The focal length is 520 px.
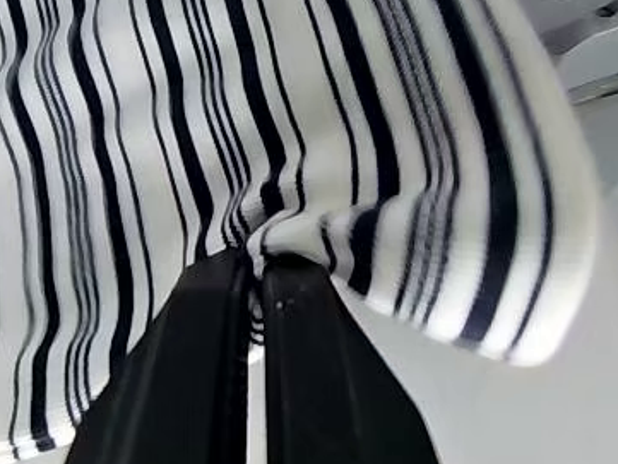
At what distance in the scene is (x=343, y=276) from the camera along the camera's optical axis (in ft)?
0.282

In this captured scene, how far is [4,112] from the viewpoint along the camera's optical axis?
0.124 m

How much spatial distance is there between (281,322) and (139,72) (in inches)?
3.08

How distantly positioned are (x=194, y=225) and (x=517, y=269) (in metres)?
0.064

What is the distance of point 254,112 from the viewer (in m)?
0.111

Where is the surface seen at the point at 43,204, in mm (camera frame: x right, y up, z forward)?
(-65, 7, 122)

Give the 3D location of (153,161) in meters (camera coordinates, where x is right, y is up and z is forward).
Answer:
(-0.036, 0.016, 0.116)

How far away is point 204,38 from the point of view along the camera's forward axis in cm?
11.8

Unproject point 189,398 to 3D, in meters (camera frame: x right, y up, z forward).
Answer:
(-0.014, -0.019, 0.059)

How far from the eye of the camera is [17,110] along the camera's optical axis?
12.3 centimetres

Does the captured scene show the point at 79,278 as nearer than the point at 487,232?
No

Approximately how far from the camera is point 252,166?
10.9 cm

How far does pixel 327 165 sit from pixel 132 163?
47mm

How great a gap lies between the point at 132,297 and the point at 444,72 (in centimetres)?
8.0

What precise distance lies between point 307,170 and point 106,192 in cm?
4.9

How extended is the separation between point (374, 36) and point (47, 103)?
0.078m

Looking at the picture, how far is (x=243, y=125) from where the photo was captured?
11.1cm

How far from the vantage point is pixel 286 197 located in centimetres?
10.1

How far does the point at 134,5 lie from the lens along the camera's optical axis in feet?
0.406

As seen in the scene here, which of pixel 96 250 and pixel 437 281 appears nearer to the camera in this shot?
pixel 437 281

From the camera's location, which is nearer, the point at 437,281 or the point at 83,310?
the point at 437,281
